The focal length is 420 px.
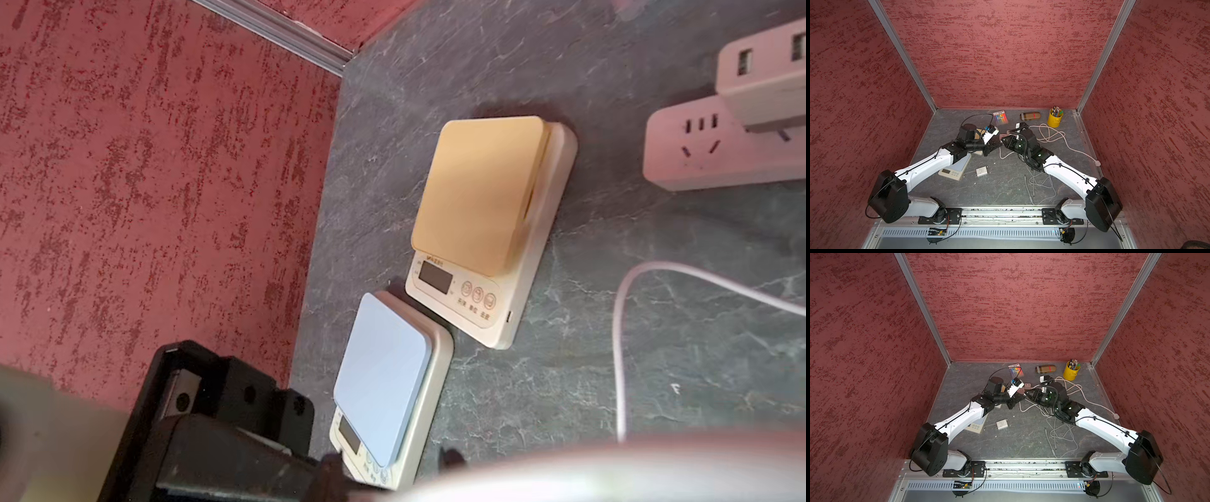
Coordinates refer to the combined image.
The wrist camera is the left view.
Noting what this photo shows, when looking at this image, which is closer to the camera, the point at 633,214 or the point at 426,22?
the point at 633,214

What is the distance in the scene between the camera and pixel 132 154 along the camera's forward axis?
58.9 cm

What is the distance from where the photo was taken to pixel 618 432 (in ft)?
0.902

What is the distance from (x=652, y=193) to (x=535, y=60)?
0.563 feet

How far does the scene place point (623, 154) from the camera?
309 millimetres

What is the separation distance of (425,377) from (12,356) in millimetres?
516

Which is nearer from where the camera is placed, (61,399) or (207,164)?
(61,399)

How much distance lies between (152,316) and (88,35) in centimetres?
37.7

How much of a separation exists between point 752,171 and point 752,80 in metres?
0.054

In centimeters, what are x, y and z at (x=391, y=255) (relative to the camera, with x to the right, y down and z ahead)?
(-1.4, 0.4, 51.3)

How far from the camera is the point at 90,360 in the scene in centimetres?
55.6

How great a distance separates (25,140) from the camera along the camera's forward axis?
0.517 m

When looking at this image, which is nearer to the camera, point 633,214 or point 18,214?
point 633,214

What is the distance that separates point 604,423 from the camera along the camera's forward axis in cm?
28.5

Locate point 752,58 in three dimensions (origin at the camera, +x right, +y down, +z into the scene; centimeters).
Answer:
(15.4, -8.0, 19.3)

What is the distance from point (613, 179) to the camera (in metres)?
0.312

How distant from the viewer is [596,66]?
0.340 meters
